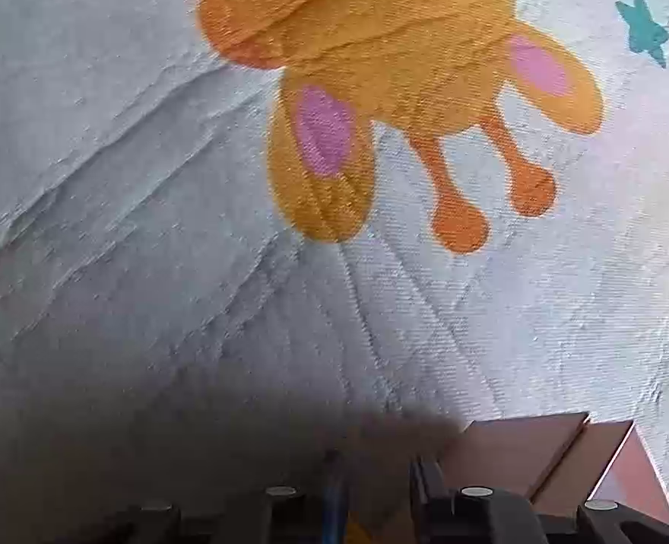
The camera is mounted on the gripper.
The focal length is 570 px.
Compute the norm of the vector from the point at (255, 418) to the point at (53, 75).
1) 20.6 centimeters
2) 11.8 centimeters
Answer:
2
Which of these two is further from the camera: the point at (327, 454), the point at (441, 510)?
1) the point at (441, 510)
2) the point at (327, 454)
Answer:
2
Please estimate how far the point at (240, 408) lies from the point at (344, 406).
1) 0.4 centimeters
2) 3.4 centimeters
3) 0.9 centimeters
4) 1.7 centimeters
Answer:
2
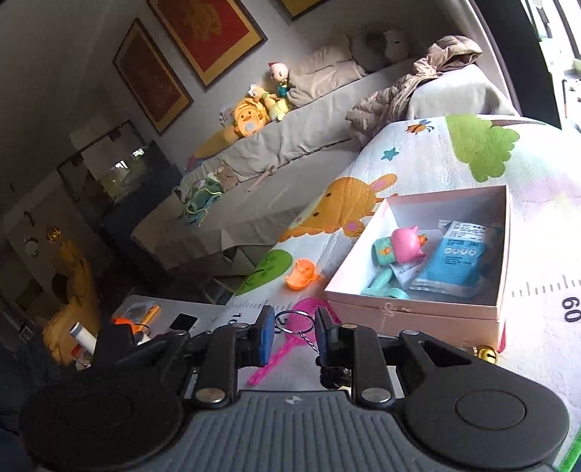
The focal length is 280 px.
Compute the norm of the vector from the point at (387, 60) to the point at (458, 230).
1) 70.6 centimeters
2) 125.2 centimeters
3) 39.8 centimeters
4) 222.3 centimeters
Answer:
2
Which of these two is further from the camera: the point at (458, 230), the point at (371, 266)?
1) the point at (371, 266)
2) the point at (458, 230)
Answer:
1
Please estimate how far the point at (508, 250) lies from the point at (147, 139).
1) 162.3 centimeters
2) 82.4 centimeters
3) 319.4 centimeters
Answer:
3
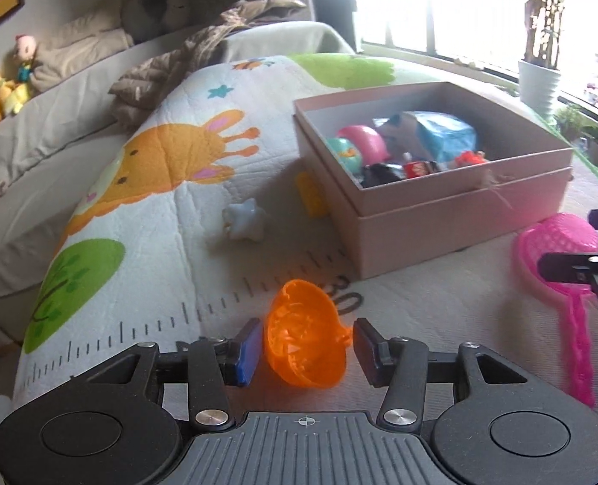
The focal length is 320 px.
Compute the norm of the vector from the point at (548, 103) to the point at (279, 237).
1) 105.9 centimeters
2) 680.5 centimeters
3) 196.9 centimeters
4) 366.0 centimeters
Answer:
3
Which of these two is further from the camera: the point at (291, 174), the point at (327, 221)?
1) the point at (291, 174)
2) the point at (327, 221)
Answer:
1
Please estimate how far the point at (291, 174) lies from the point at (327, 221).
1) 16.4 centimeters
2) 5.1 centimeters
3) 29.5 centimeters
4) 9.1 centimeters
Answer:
4
